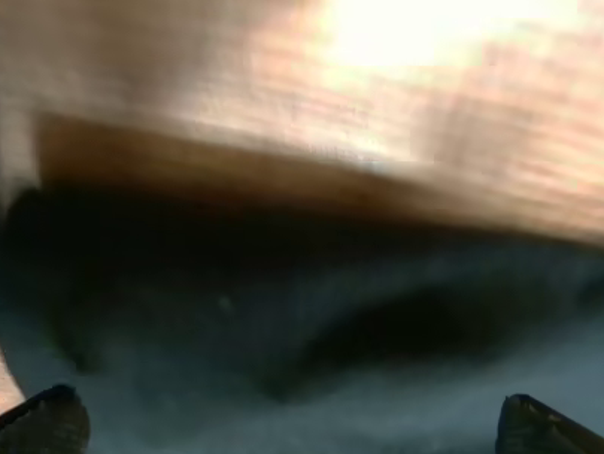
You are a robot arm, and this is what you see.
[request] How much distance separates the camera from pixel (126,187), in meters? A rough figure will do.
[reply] Approximately 0.11 meters.
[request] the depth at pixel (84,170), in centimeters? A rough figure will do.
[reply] Approximately 11 centimeters.
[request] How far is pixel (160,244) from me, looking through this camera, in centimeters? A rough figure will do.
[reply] Approximately 12 centimeters.
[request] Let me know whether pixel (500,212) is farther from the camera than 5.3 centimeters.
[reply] Yes.
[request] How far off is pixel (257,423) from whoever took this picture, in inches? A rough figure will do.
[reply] Approximately 6 inches.
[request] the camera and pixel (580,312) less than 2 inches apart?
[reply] No.
